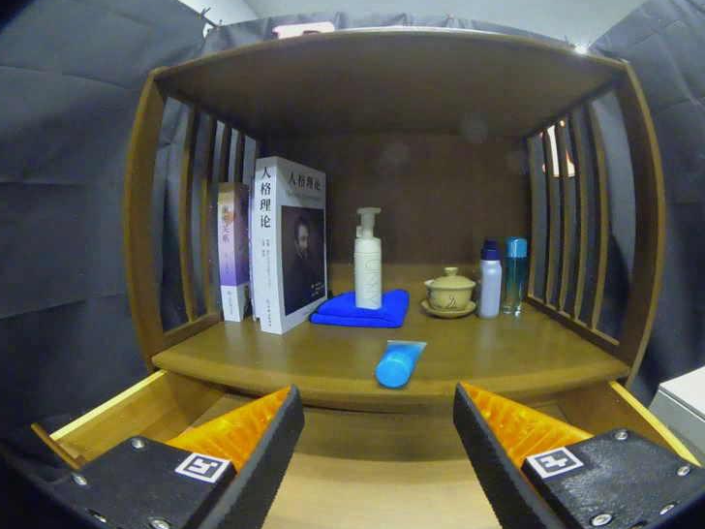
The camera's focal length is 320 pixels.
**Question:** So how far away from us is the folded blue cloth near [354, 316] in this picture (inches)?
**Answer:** Approx. 17.0 in

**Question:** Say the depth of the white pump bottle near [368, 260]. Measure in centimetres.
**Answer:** Approx. 47.1 cm

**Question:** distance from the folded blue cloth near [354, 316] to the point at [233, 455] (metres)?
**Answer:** Approx. 0.349 m

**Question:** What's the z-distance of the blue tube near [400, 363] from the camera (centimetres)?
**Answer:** Approx. 25.0 cm

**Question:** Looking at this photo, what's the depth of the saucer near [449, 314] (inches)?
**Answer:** Approx. 17.2 in

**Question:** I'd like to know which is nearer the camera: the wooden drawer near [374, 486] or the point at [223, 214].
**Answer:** The wooden drawer near [374, 486]

